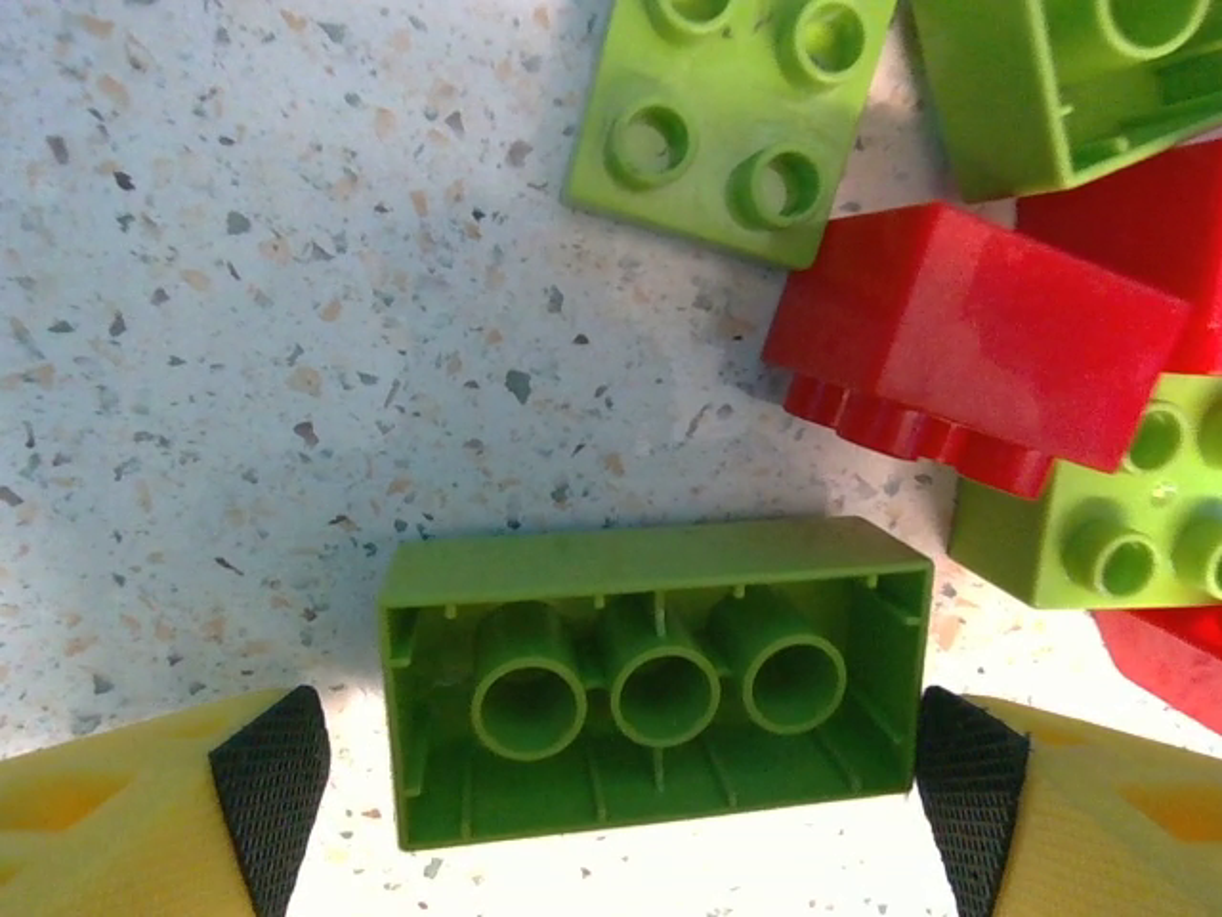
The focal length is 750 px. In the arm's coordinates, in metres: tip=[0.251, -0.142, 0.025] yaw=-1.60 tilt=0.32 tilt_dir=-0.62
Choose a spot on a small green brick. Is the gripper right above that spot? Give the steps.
Small green brick: pixel (728, 104)
Spot straight below the gripper: (621, 730)
Gap right in the picture ≈ 0.014 m
Gap up in the picture ≈ 0.075 m
Picture right, in the arm's axes = (cos(yaw), sin(yaw)) = (cos(-1.60), sin(-1.60)) = (-0.029, -1.000)
Picture up, in the arm's axes = (-sin(yaw), cos(yaw)) = (1.000, -0.029)
Move = gap right × picture right + gap up × picture up = 0.014 × (-0.029, -1.000) + 0.075 × (1.000, -0.029) = (0.075, -0.016) m
New position = tip + move = (0.251, -0.142) + (0.075, -0.016) = (0.326, -0.158) m
Length of the move = √(0.075² + (-0.016)²) = 0.077 m
Lined up (within 0.02 m)? 0.077 ≥ 0.02, so no
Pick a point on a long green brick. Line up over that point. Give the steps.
Long green brick: pixel (617, 677)
Spot straight below the gripper: (621, 730)
Gap right in the picture ≈ -0.001 m
Gap up in the picture ≈ 0.011 m
Picture right, in the arm's axes = (cos(yaw), sin(yaw)) = (cos(-1.60), sin(-1.60)) = (-0.029, -1.000)
Picture up, in the arm's axes = (-sin(yaw), cos(yaw)) = (1.000, -0.029)
Move = gap right × picture right + gap up × picture up = -0.001 × (-0.029, -1.000) + 0.011 × (1.000, -0.029) = (0.011, 0.001) m
New position = tip + move = (0.251, -0.142) + (0.011, 0.001) = (0.262, -0.141) m
Length of the move = √(0.011² + 0.001²) = 0.011 m
Lined up before moving (within 0.02 m)? 0.011 < 0.02, so yes
